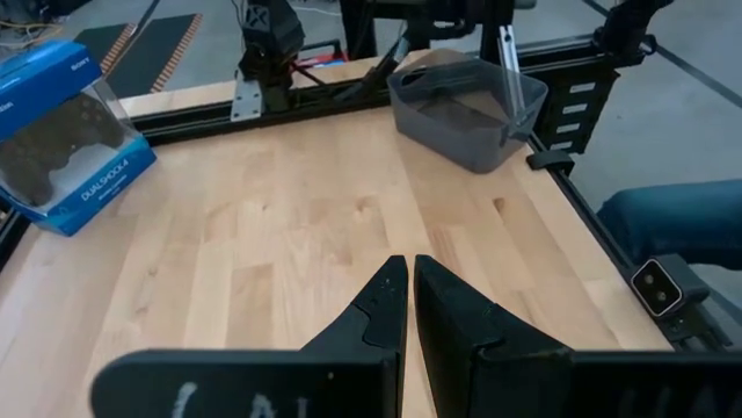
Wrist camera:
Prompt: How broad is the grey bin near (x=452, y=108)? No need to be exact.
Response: Approximately 0.22 m.

